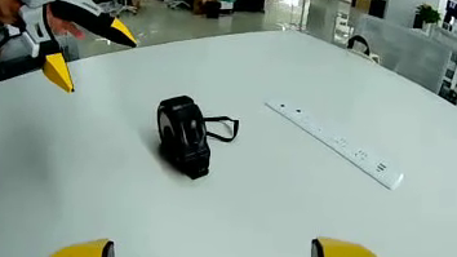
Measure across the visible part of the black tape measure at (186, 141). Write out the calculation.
True size ≈ 8.0 cm
Endpoints: (175, 166), (201, 112)
Size in pixels = √((201 - 175)² + (166 - 112)²) = 60 px
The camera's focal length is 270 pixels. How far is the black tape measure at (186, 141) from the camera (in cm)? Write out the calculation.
Distance = focal length × true size / size in pixels = 270 × 8.0 / 60 = 36.0 cm
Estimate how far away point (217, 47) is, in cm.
84.0
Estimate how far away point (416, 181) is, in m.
0.356
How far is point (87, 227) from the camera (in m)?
0.270
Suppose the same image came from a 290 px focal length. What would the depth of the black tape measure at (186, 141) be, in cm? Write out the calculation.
Distance = focal length × true size / size in pixels = 290 × 8.0 / 60 = 38.7 cm
